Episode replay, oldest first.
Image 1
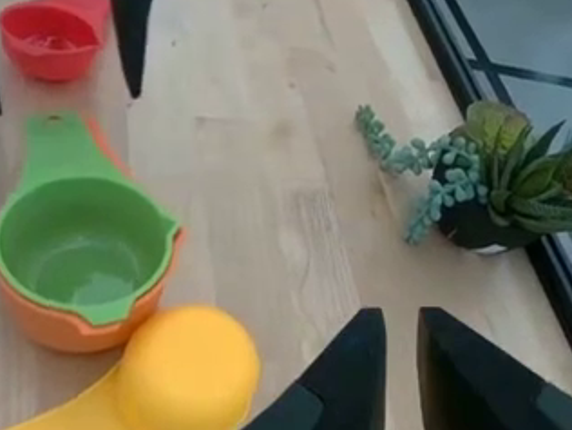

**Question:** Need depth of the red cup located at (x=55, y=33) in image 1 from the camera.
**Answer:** Approx. 41.8cm

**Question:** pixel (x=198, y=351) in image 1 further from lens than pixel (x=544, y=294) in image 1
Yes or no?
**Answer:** No

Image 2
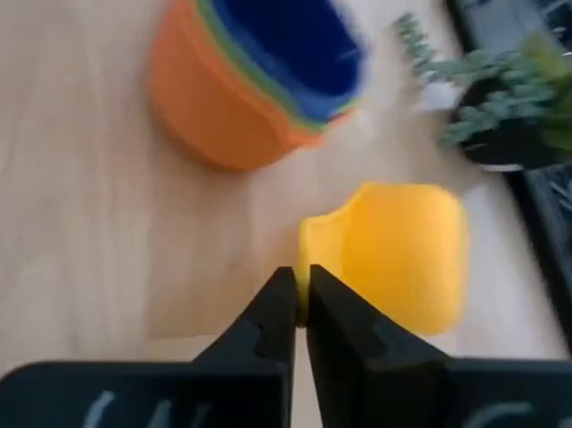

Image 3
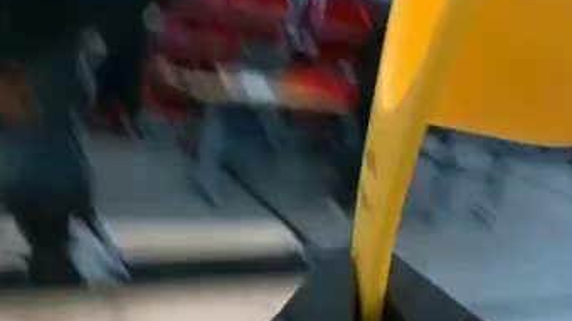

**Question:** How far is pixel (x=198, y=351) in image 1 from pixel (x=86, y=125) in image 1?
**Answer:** Approx. 14.6cm

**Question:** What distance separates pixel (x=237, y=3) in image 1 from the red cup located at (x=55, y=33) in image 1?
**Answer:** Approx. 18.1cm

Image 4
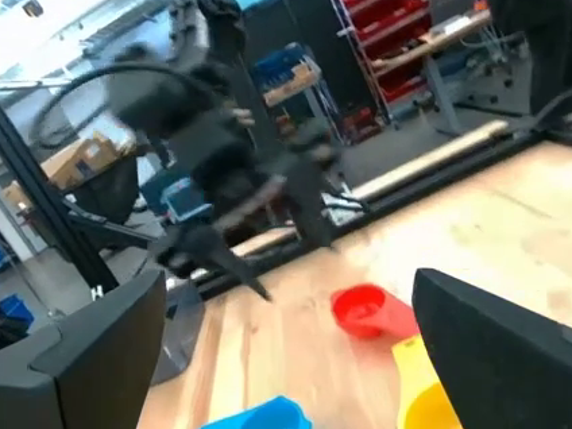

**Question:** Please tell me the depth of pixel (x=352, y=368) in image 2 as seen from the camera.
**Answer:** Approx. 6.1cm

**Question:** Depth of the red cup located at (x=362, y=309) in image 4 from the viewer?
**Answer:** Approx. 46.8cm

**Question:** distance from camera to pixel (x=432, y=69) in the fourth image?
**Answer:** Approx. 327.0cm

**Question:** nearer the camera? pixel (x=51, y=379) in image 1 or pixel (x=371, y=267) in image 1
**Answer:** Pixel (x=51, y=379) in image 1

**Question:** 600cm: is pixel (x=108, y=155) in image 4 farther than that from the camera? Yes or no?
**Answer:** No

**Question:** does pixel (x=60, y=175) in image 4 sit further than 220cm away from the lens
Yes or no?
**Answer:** Yes

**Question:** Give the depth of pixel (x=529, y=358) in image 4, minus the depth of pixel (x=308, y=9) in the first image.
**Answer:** -49.6cm

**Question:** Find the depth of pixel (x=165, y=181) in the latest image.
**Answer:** Approx. 269.3cm

